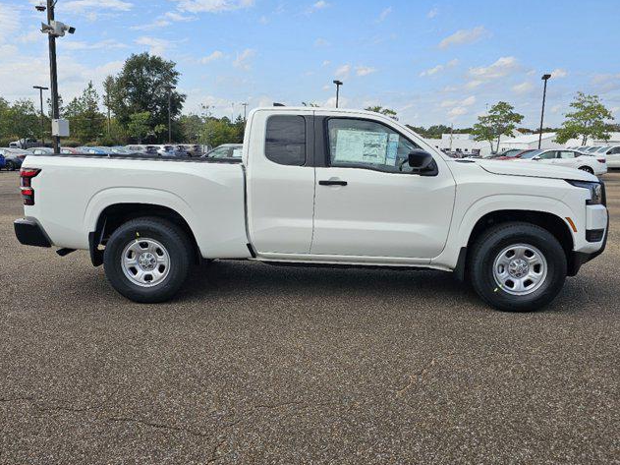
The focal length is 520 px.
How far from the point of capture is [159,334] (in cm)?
428

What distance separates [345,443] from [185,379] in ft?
4.07

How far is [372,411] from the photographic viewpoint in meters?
3.06

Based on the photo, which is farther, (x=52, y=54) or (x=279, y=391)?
(x=52, y=54)

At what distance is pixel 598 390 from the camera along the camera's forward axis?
10.9ft

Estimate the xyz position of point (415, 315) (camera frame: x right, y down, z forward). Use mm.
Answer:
(971, 762, 4825)

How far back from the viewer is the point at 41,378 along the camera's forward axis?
344 cm

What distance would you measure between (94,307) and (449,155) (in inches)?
147

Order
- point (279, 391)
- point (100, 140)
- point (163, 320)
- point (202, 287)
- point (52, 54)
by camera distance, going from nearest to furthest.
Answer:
point (279, 391)
point (163, 320)
point (202, 287)
point (52, 54)
point (100, 140)

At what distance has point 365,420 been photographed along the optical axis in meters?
2.96

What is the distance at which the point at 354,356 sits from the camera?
12.6 feet

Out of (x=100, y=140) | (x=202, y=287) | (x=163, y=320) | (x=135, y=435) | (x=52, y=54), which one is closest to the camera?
(x=135, y=435)

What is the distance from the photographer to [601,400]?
320 centimetres

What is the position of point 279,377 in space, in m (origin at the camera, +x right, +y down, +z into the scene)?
(-0.20, 0.97, 3.50)

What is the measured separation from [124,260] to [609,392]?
4.15 metres

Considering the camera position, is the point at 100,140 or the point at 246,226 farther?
the point at 100,140

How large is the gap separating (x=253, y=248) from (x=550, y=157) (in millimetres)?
25063

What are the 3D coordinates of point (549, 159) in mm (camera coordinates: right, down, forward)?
(11879, -3602, 25876)

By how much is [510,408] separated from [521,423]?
0.16 m

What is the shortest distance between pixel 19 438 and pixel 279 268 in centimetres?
410

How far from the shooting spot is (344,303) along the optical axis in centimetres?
516

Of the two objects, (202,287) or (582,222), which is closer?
(582,222)

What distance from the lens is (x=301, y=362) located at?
12.3ft
